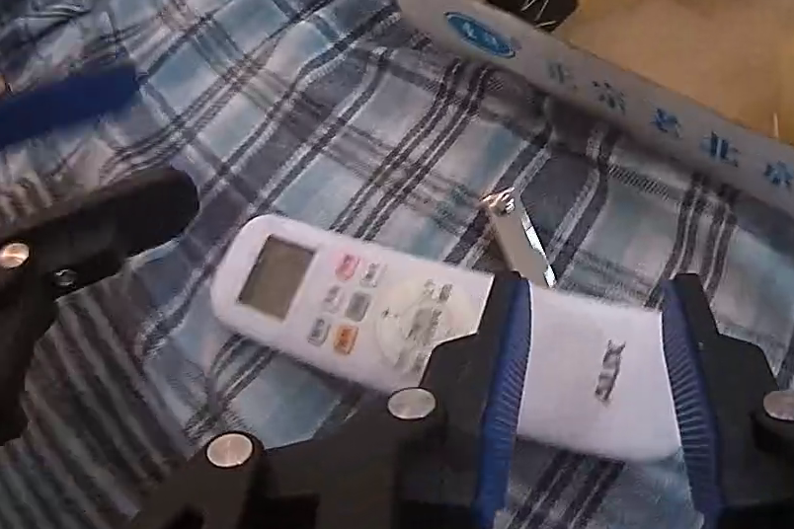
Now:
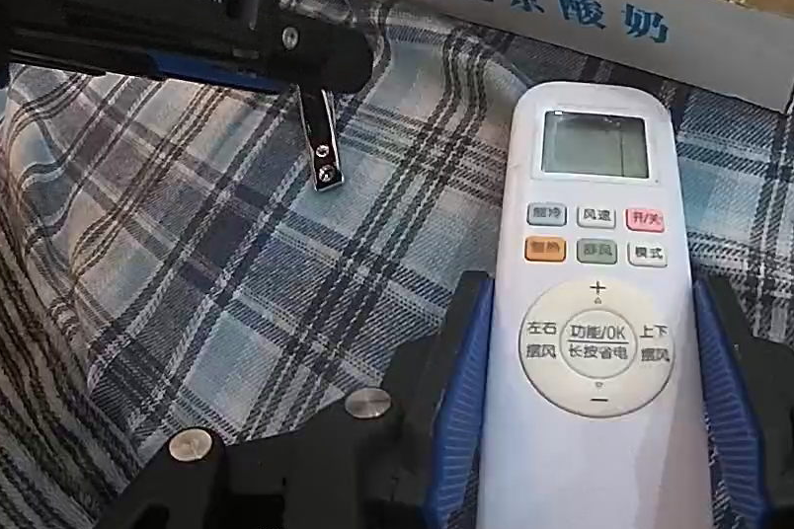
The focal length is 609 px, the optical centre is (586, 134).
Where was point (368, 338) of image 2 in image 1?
[612, 509]
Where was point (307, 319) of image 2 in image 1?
[541, 486]
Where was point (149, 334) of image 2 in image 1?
hidden
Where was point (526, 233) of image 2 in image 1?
out of view
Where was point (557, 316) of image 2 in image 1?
out of view
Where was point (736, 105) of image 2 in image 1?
out of view
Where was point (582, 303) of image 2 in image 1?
out of view
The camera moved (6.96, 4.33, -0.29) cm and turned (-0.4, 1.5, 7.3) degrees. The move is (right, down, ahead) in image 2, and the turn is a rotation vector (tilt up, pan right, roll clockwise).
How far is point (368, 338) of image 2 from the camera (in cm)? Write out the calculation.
Match in image 1: (612, 509)
Lens distortion: too large to triangulate
Depth ≈ 13.9 cm
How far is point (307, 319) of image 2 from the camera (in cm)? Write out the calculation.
Match in image 1: (541, 486)
Lens distortion: too large to triangulate
Depth ≈ 14.3 cm
